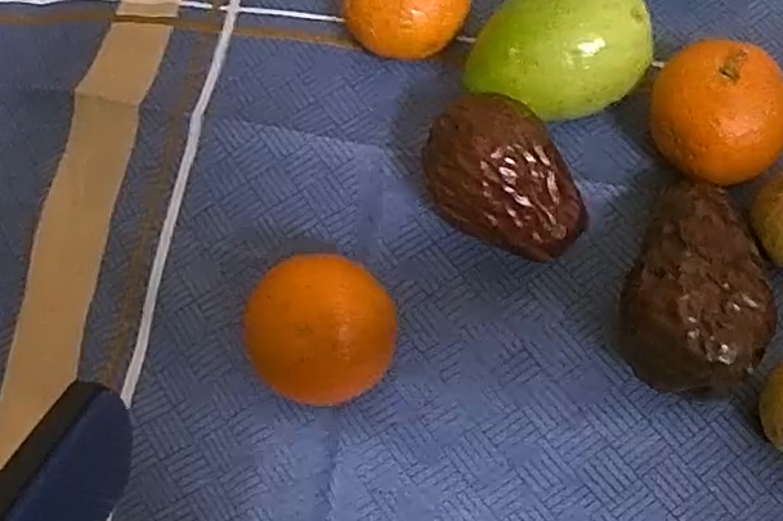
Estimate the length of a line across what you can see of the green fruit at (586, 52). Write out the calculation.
Real size ≈ 4.2 cm
Opposite edges: (491, 16), (644, 74)
Size in the image = √((644 - 491)² + (74 - 16)²) = 164 px
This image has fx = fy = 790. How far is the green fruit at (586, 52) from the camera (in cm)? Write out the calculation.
Depth = focal length · real size / size in the image = 790 · 4.2 / 164 = 20.2 cm
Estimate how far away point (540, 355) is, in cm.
18.8
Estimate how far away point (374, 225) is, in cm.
20.8
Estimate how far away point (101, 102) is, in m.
0.24
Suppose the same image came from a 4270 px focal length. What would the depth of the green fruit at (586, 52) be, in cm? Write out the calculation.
Depth = focal length · real size / size in the image = 4270 · 4.2 / 164 = 109.4 cm
